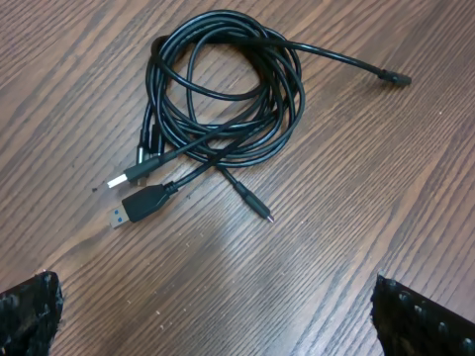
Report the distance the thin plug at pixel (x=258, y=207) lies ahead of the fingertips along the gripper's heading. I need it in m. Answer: Approx. 0.140 metres.
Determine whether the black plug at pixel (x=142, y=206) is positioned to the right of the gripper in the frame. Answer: Nope.
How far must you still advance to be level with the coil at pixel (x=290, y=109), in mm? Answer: Approx. 167 millimetres.
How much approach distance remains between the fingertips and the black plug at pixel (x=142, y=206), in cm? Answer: Approx. 10.5 centimetres.
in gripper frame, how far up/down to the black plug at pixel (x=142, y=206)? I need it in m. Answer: 0.034 metres down.
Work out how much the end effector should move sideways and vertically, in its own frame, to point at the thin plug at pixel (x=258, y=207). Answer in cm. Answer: 2.8 centimetres to the right, then 5.6 centimetres down.
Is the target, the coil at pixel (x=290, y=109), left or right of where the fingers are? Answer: Right.
